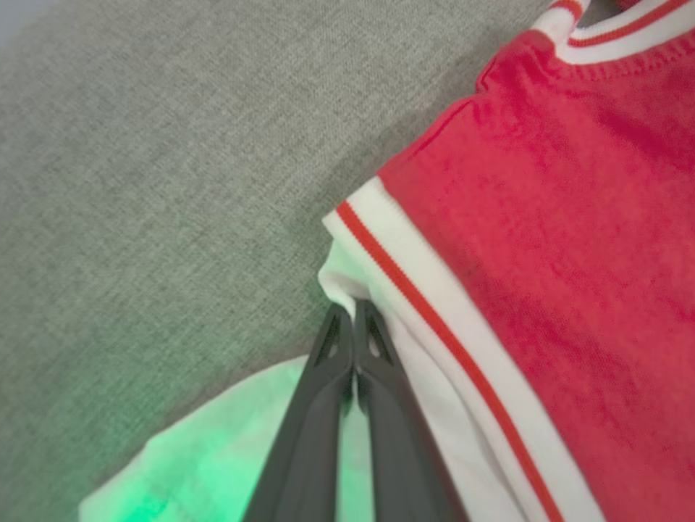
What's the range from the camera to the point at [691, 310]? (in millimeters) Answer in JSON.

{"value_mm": 116}

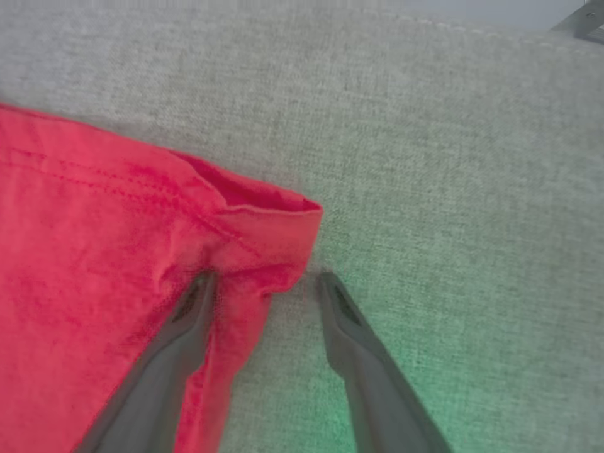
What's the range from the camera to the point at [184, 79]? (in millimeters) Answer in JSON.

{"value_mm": 120}

